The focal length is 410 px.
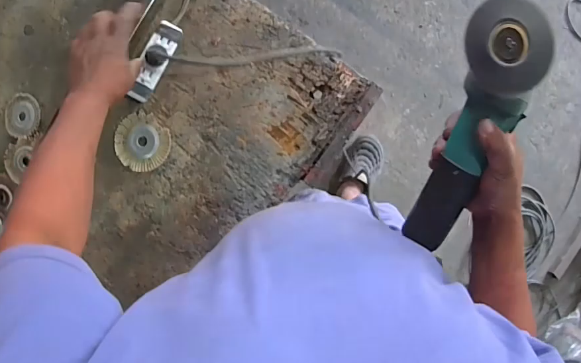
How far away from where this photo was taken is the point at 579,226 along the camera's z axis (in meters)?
1.408

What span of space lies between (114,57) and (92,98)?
0.273 ft

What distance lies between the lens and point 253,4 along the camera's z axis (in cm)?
59.3

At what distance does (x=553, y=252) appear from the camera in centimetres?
141.6

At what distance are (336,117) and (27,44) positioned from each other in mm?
559

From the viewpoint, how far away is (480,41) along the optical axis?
326 millimetres

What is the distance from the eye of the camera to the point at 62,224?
334 millimetres

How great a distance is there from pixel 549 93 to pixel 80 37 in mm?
1625

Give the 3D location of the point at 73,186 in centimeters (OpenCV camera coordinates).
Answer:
(-21.4, 1.2, 36.9)

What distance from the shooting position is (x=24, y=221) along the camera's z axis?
1.026ft

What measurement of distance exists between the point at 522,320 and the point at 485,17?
13.01 inches

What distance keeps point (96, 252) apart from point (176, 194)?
0.578ft

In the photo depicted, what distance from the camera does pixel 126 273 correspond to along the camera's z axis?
0.619 meters

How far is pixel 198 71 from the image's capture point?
0.605m

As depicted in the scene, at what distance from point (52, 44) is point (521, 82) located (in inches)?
27.53

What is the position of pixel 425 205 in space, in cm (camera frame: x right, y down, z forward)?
(14.3, 2.9, 41.7)

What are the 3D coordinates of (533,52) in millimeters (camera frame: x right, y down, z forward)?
(224, -100, 307)

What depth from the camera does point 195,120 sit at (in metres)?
0.610
